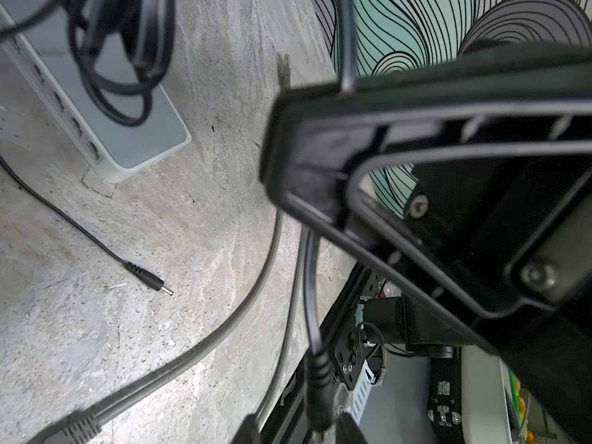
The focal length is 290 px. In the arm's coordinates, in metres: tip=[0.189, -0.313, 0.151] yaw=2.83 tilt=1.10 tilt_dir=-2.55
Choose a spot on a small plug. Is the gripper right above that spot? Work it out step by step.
Small plug: pixel (148, 278)
Where the gripper would land: (113, 394)
Error right in the image ≈ 0.007 m
Error up in the image ≈ 0.070 m
Image right, in the arm's axes = (cos(yaw), sin(yaw)) = (cos(2.83), sin(2.83)) = (-0.952, 0.307)
Image up, in the arm's axes = (-sin(yaw), cos(yaw)) = (-0.307, -0.952)
Move = error right × image right + error up × image up = 0.007 × (-0.952, 0.307) + 0.070 × (-0.307, -0.952) = (-0.028, -0.064) m
New position = tip + move = (0.189, -0.313) + (-0.028, -0.064) = (0.161, -0.377) m
Distance to move = √((-0.028)² + (-0.064)²) = 0.070 m
Lined up (within 0.02 m)? 0.070 ≥ 0.02, so no
